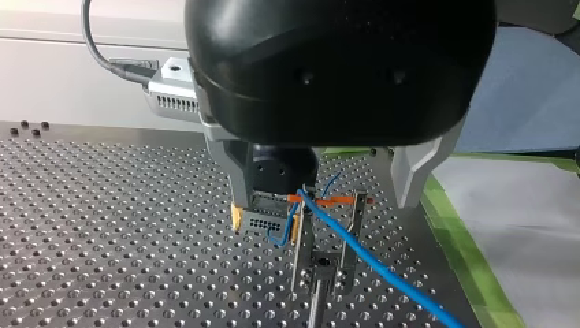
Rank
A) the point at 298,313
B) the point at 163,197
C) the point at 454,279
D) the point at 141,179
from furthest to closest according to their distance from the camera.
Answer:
the point at 141,179
the point at 163,197
the point at 454,279
the point at 298,313

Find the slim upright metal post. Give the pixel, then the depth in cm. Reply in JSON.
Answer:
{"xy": [315, 308], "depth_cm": 22.6}

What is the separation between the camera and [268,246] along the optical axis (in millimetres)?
420

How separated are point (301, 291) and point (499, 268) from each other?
0.296 m

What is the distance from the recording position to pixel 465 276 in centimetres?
40.8

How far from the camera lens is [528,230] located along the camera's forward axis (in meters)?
0.506

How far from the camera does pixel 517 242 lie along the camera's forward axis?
0.477 m

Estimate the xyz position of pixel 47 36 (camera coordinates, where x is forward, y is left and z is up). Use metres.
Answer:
(1.001, 0.595, 0.339)

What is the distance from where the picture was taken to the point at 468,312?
366 mm

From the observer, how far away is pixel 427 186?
566 millimetres

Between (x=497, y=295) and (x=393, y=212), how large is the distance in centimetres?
14.8

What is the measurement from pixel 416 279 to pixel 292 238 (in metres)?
0.128

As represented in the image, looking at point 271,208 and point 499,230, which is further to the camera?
point 499,230

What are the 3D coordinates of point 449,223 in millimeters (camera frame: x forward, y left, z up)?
(490, -182, -55)

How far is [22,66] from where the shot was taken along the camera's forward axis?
3.331 feet

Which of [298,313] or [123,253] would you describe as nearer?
[298,313]

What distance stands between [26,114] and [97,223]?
830 millimetres

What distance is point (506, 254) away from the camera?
1.486ft
